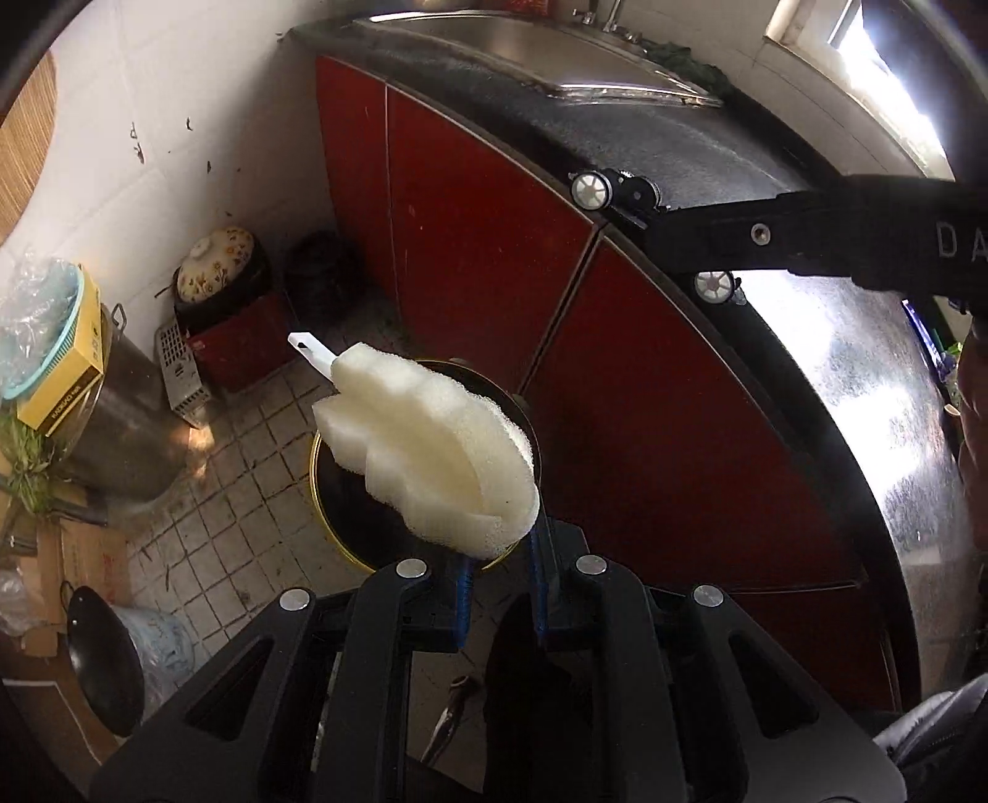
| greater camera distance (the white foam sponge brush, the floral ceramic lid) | floral ceramic lid |
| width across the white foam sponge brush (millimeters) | 37 |
